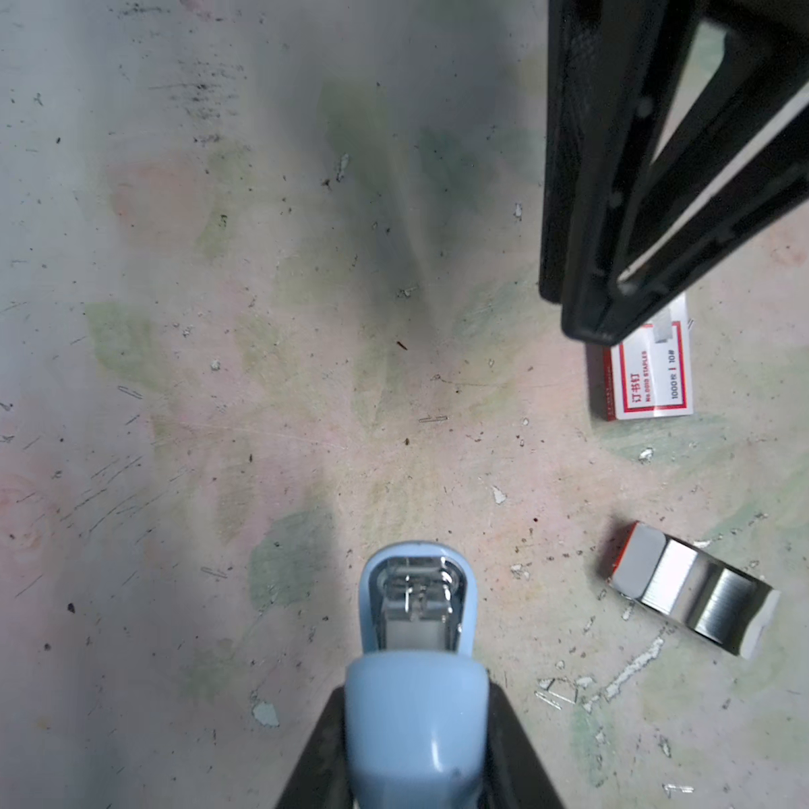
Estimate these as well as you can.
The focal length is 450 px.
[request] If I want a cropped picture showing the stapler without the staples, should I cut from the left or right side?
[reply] right
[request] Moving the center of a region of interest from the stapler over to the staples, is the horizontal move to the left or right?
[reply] right
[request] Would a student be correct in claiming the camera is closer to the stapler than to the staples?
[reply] yes
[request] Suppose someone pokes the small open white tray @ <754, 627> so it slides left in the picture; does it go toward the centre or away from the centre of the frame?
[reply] toward the centre
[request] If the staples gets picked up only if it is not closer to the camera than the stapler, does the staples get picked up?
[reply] yes
